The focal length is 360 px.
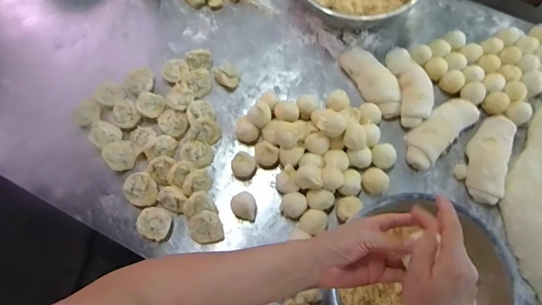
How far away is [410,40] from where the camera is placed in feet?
2.557

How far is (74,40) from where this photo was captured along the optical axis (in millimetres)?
799

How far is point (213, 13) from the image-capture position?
812mm

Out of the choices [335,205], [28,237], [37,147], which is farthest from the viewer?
[28,237]

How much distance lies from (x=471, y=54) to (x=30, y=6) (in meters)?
0.975

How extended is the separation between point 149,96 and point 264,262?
1.510 ft

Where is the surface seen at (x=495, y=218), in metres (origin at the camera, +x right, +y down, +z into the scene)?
(0.406, 0.120, 0.640)

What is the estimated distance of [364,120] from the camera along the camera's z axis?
0.679m

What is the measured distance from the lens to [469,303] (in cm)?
57.8

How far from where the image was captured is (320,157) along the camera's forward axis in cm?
65.7

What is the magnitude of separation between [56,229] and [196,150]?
1205mm

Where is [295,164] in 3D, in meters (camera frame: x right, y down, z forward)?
(0.046, 0.022, 0.659)

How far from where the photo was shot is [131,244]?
2.106 ft

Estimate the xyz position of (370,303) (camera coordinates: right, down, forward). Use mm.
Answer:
(162, 246, 575)

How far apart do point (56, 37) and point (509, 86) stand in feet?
3.118

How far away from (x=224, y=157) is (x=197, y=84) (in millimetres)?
168

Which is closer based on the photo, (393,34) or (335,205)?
(335,205)

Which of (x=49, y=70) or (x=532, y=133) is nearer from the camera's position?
(x=532, y=133)

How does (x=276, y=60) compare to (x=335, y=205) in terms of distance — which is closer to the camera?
(x=335, y=205)

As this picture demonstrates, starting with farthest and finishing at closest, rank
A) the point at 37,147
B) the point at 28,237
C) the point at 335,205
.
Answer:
the point at 28,237 → the point at 37,147 → the point at 335,205

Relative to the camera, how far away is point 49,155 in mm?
717

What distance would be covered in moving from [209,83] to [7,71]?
42.7 cm

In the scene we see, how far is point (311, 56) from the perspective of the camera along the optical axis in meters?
0.773
